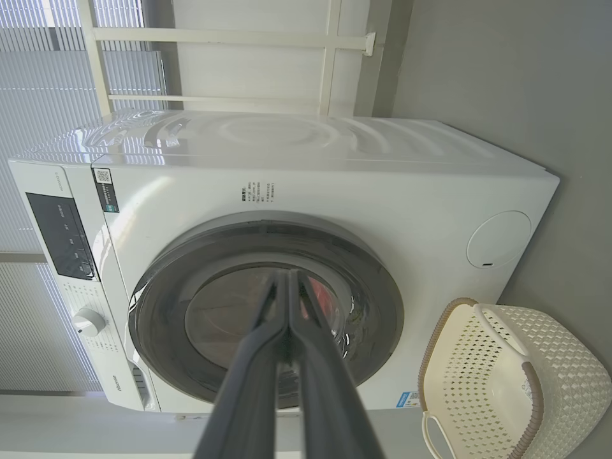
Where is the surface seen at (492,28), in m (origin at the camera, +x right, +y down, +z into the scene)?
(0.355, -0.382, 0.592)

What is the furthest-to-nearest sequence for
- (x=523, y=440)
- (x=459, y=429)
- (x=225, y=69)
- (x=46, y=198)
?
1. (x=225, y=69)
2. (x=459, y=429)
3. (x=46, y=198)
4. (x=523, y=440)

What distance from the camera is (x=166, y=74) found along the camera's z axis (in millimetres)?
956

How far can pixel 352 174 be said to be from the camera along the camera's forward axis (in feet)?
1.329

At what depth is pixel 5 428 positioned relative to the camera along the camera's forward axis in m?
1.387

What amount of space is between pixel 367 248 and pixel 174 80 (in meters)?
0.907

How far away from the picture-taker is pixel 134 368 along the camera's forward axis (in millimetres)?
581

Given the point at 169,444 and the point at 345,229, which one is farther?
the point at 169,444

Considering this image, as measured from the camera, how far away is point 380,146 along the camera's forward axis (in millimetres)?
503

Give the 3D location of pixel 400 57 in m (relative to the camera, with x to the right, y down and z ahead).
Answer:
(0.275, -0.498, 0.900)

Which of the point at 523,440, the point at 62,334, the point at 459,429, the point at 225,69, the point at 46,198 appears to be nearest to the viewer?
the point at 523,440

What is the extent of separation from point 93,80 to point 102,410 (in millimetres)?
1644

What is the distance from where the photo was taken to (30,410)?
148.9 centimetres

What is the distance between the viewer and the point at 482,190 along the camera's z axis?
0.437 m

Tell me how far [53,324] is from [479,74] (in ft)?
6.267

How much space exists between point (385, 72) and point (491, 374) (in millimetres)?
807

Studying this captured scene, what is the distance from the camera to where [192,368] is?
1.796ft

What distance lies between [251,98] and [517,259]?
2.867ft

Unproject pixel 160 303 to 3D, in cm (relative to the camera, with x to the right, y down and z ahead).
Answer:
(-22.0, 11.4, 45.1)

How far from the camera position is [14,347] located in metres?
1.415

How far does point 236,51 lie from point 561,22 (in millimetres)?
812

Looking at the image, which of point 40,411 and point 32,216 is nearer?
point 32,216

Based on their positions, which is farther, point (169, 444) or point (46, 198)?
point (169, 444)
